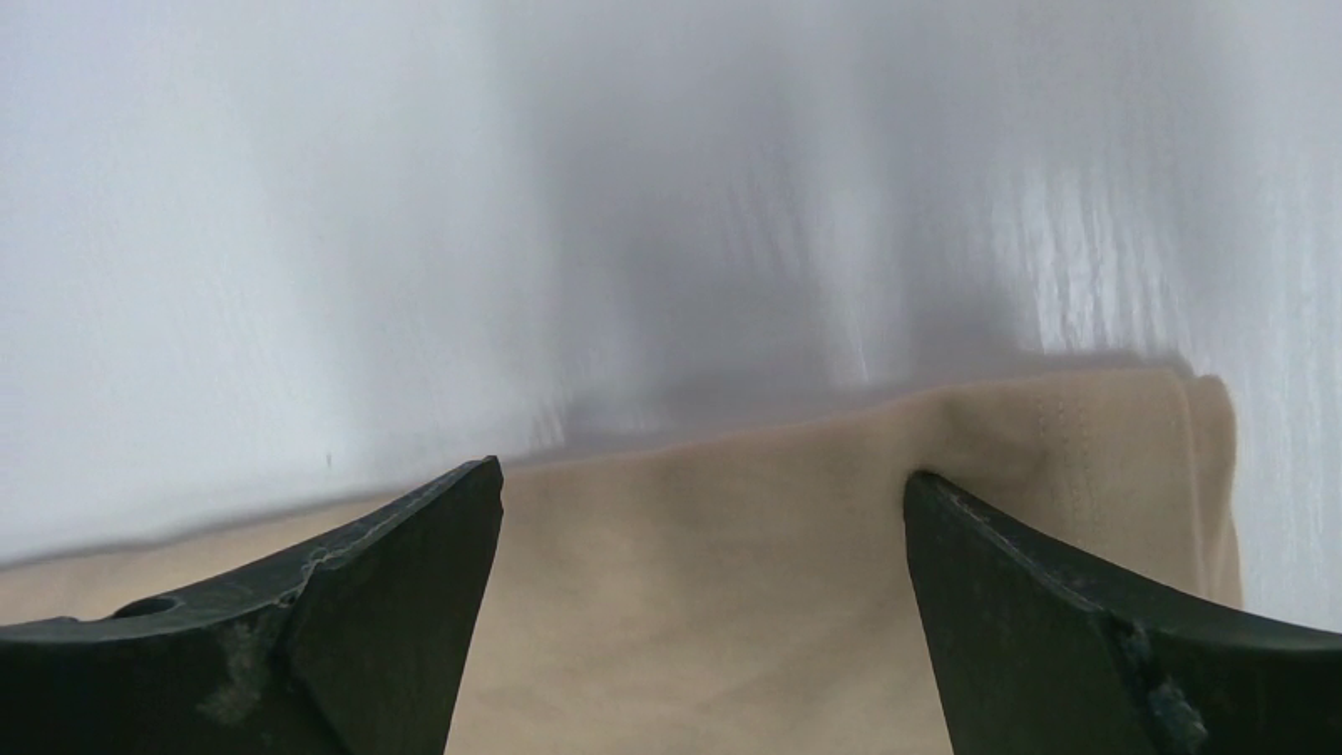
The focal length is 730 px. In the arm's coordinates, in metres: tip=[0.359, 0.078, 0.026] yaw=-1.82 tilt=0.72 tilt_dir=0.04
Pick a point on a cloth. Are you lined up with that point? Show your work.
Cloth: pixel (720, 620)
Where the gripper would land if it went straight down: (715, 466)
Offset right in the image ≈ 0.002 m
Offset up in the image ≈ -0.039 m
Image right, in the arm's axes = (cos(yaw), sin(yaw)) = (cos(-1.82), sin(-1.82)) = (-0.247, -0.969)
Image up, in the arm's axes = (-sin(yaw), cos(yaw)) = (0.969, -0.247)
Move = offset right × image right + offset up × image up = 0.002 × (-0.247, -0.969) + (-0.039) × (0.969, -0.247) = (-0.038, 0.008) m
New position = tip + move = (0.359, 0.078) + (-0.038, 0.008) = (0.321, 0.086) m
Distance to move = √((-0.038)² + 0.008²) = 0.039 m
Lined up (within 0.02 m)? 0.039 ≥ 0.02, so no
